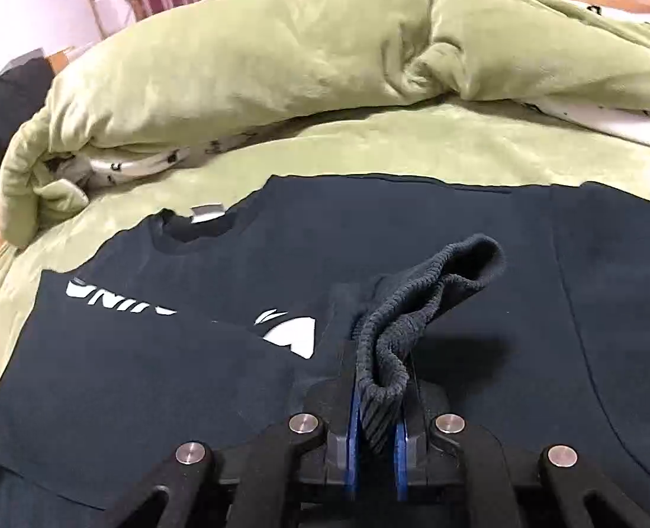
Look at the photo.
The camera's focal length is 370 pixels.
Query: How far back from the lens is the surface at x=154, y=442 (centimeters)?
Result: 17.4
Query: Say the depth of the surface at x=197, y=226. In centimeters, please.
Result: 34.8
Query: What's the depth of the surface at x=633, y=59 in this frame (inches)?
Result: 8.8
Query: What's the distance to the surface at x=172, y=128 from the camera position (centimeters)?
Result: 45.3
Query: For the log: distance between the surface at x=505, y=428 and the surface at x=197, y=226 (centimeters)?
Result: 31.6
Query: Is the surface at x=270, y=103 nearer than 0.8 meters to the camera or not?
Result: yes
